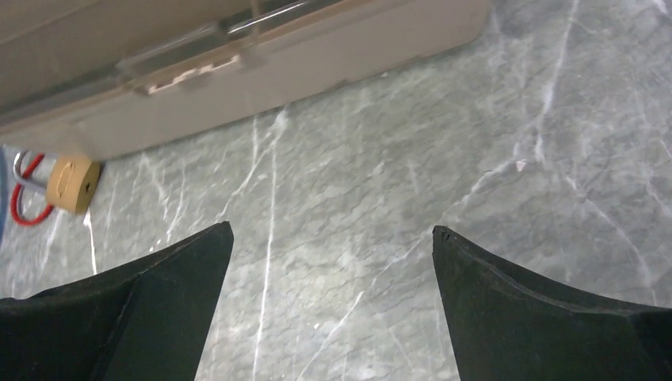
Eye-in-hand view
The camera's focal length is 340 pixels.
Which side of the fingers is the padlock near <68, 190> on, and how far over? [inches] Roughly 10.8 inches left for the padlock near <68, 190>.
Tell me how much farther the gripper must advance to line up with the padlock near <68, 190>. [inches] 5.5 inches more.
